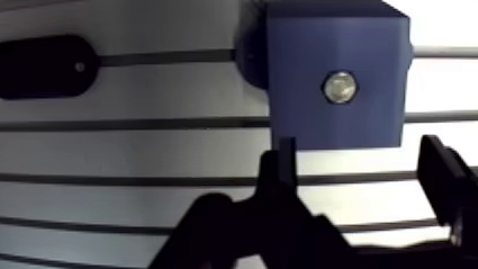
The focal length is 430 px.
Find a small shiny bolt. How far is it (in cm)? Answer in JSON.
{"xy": [340, 86], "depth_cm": 22.4}
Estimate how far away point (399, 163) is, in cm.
32.5
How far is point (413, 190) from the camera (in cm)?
33.5
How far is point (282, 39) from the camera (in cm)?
21.5
